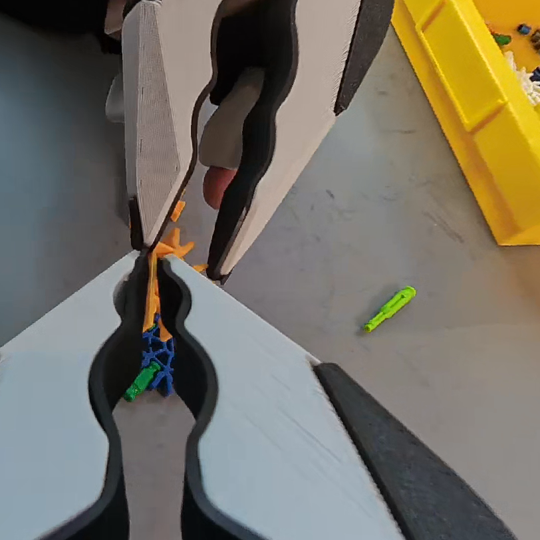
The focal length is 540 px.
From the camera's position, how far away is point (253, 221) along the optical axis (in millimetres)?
164

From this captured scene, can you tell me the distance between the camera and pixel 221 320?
10.7cm

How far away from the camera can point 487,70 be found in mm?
312

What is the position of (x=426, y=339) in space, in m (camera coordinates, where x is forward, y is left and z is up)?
(0.271, -0.069, -0.035)

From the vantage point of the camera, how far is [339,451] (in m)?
0.08

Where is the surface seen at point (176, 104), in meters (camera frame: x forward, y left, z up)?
(0.147, 0.027, 0.044)

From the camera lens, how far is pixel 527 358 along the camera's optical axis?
0.30 m

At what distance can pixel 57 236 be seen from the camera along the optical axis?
205mm

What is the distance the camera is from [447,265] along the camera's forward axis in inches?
11.99

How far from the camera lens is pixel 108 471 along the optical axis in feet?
0.23

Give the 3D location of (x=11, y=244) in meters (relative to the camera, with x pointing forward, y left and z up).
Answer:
(0.194, 0.101, 0.010)

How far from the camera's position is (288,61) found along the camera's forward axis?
0.17m
